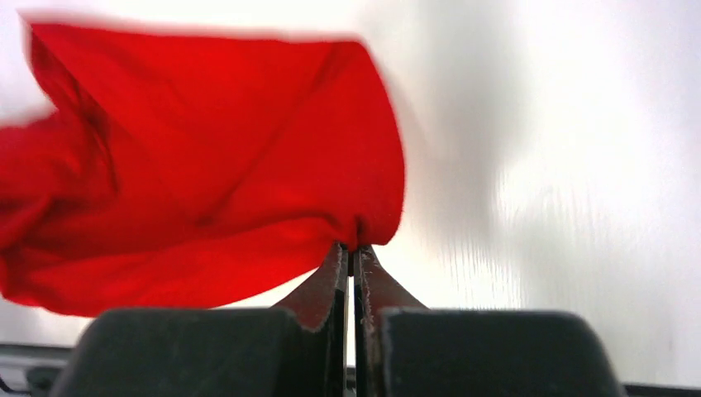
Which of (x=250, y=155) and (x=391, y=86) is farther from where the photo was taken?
(x=250, y=155)

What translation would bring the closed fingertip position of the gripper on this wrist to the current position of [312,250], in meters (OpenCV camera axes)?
(-0.038, 0.025, 0.180)

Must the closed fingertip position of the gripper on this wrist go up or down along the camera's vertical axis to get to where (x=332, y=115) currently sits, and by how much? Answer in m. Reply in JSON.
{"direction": "up", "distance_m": 0.095}

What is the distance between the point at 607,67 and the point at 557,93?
35 millimetres

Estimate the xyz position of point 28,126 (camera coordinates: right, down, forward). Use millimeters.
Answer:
(-382, -90, 415)

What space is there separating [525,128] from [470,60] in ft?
0.22

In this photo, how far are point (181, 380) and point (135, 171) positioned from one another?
416 millimetres

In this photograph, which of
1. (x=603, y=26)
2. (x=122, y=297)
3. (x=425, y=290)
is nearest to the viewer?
(x=603, y=26)

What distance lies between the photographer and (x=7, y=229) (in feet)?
1.24

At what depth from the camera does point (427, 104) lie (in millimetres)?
295

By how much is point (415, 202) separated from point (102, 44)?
1.204 feet

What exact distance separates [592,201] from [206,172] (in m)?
0.34

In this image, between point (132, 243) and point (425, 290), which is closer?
point (425, 290)

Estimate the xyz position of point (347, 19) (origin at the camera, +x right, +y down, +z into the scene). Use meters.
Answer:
(-0.005, -0.157, 0.306)

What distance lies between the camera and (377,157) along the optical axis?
30.7 cm

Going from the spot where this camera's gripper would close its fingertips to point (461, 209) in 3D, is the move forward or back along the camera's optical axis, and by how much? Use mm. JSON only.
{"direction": "forward", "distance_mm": 148}

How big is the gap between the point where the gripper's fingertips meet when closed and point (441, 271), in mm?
183

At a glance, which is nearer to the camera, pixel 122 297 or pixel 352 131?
pixel 352 131

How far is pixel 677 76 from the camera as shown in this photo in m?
0.24

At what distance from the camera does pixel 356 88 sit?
0.31 meters

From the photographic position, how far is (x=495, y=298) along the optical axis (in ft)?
0.98

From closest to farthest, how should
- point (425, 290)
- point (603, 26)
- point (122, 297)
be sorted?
point (603, 26) → point (425, 290) → point (122, 297)

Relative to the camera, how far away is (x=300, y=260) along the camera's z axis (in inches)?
13.11

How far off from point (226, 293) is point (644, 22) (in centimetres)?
40.5

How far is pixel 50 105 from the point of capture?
430mm

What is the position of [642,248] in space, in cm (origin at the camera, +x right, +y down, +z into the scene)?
(21.3, 3.4, 26.1)

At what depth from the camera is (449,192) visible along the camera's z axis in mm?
299
